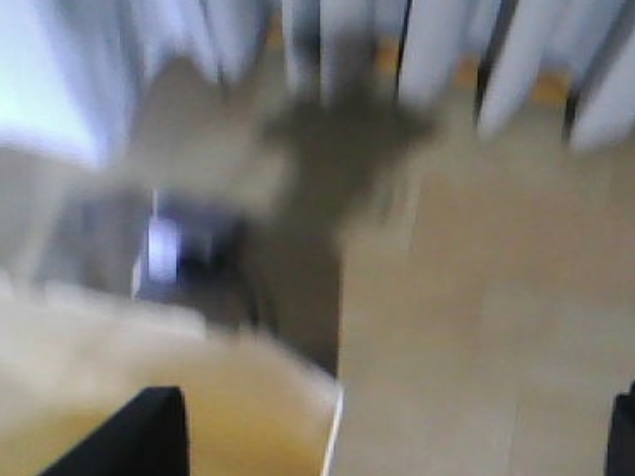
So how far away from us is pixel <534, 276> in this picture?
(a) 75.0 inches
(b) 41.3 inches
(b)
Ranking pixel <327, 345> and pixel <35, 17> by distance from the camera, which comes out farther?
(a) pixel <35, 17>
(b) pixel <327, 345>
(b)
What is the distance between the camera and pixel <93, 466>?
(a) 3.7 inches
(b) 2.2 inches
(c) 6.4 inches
(a)
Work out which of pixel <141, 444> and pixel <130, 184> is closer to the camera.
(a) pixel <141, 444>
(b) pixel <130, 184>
(a)
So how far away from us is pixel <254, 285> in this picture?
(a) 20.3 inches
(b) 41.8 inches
(b)
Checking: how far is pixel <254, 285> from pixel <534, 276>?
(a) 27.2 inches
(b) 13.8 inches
(b)
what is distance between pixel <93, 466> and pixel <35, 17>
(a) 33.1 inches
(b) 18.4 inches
(a)
